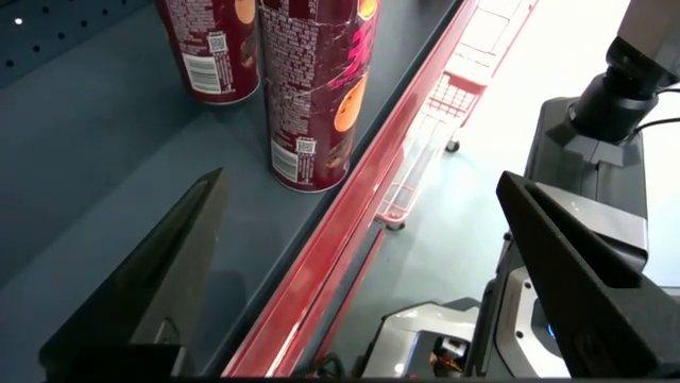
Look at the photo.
Question: which of the spot at (529, 330) and the spot at (396, 342) does the camera see from farther away
Answer: The spot at (396, 342)

Question: Judging by depth only, is the spot at (338, 103) nearer to the viewer than the spot at (471, 205)?
Answer: Yes

Question: The spot at (287, 226) closer than the spot at (635, 45)?
Answer: Yes

Question: Depth estimate for the spot at (253, 103), please. Write numbers in words.
Answer: Thirty-two centimetres

